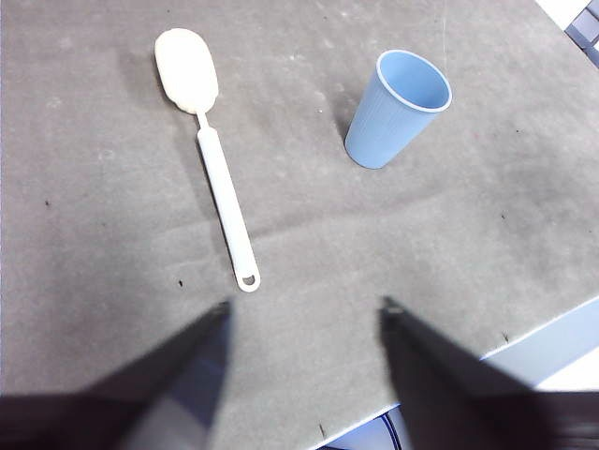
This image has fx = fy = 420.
If this photo were rotated 180 degrees, which side of the handle would the cup be on: right or left?
Left.
Which side of the cup, right or left from the camera's view, can a gripper come in from sideways with no risk of bumping the handle?
Right.
Rotate this image 180 degrees: would the cup then appear higher than the handle?
No.
